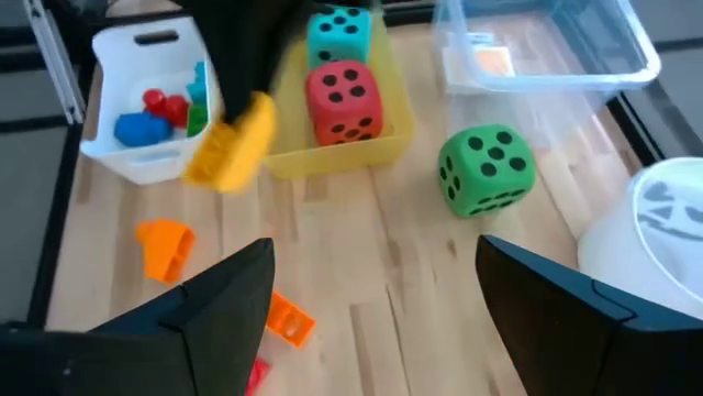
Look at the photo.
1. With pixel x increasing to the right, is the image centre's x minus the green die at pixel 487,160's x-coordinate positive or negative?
negative
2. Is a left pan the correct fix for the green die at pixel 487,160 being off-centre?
no
